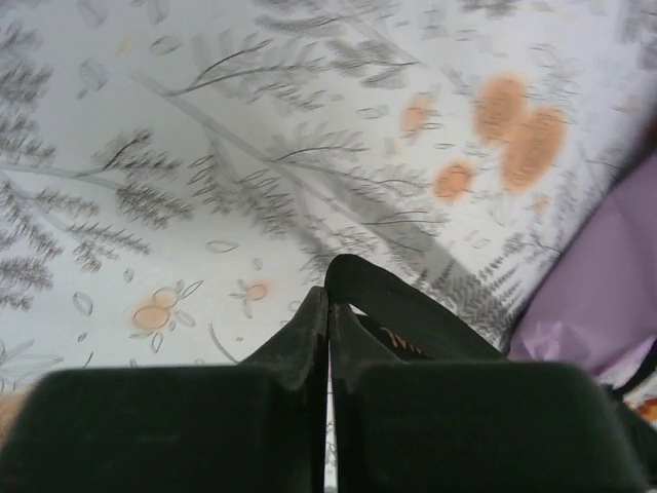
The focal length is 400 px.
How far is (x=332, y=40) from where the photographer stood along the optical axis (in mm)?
134

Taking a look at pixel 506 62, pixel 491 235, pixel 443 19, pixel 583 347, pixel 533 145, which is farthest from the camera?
pixel 583 347

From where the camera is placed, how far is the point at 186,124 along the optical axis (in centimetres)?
12.6

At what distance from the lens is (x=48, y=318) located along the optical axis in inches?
5.33

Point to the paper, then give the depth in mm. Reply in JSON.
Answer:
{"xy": [606, 277], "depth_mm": 257}

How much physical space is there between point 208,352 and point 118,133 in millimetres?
100

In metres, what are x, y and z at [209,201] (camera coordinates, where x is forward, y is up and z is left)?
(0.142, 0.016, 0.041)

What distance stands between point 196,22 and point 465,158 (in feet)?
0.43

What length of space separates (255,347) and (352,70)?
127 mm

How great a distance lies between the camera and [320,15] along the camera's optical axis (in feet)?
0.42

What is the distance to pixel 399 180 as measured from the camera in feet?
0.59

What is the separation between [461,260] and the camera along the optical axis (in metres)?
0.23

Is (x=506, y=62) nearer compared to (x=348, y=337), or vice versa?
(x=348, y=337)

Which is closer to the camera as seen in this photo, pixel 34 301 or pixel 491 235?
pixel 34 301

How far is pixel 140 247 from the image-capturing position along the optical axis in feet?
0.45

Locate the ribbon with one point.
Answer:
[411, 313]

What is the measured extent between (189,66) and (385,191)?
0.10 metres

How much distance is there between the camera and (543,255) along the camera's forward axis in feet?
0.90

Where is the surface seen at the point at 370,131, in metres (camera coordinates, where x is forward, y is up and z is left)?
(0.159, 0.046, -0.018)
